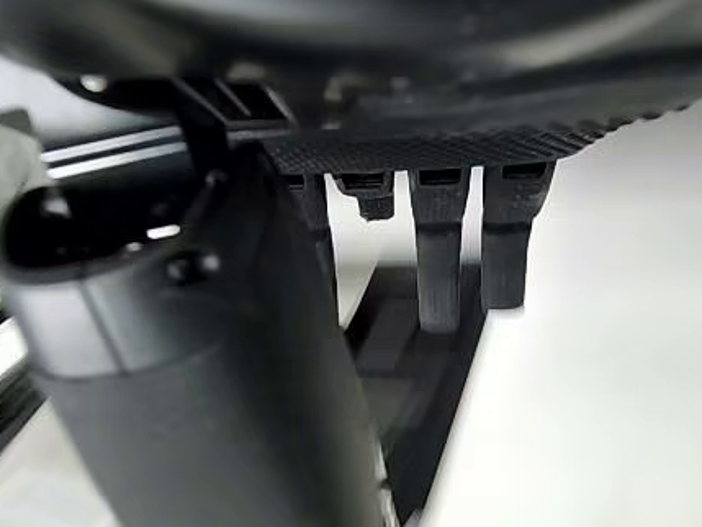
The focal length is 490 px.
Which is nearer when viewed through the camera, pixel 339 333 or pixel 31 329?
pixel 31 329

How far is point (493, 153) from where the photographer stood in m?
0.083

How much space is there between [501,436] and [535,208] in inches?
12.30

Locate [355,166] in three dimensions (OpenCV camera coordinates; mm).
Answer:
(1, -16, 84)

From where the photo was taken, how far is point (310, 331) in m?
0.064

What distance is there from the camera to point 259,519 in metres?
0.061

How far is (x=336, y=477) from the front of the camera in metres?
0.067

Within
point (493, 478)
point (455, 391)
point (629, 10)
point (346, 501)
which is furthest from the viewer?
point (455, 391)

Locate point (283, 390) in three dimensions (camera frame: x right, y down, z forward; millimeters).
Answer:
(-8, 15, 59)

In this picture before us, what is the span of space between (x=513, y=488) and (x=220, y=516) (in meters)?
0.338

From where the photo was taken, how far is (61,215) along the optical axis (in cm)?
6.0

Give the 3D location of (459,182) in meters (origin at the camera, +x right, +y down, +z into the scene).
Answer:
(0.028, -0.021, 0.128)

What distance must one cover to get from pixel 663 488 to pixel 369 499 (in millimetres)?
341

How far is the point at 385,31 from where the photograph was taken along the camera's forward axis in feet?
0.154

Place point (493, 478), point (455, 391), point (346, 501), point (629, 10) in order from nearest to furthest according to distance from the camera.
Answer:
1. point (629, 10)
2. point (346, 501)
3. point (493, 478)
4. point (455, 391)

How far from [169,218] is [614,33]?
5.0 cm

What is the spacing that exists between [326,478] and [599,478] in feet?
1.134

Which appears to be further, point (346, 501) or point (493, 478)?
point (493, 478)

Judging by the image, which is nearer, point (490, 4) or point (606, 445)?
point (490, 4)

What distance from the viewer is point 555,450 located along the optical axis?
1.173 feet

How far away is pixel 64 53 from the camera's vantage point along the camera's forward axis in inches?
2.02

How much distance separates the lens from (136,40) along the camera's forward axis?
49 mm

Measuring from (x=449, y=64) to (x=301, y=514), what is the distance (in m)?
0.057
